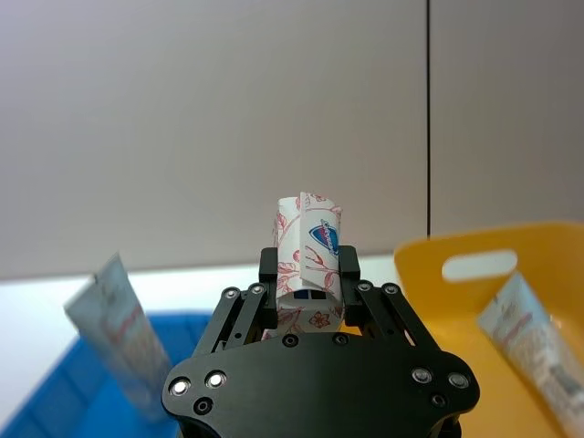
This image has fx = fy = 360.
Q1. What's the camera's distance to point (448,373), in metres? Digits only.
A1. 0.104

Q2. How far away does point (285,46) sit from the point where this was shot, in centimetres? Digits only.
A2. 40.0

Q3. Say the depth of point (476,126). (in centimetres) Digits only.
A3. 42.0

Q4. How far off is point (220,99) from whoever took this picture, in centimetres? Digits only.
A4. 43.8

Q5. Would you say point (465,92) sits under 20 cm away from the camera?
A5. No.

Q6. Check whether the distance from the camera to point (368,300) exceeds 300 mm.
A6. No.

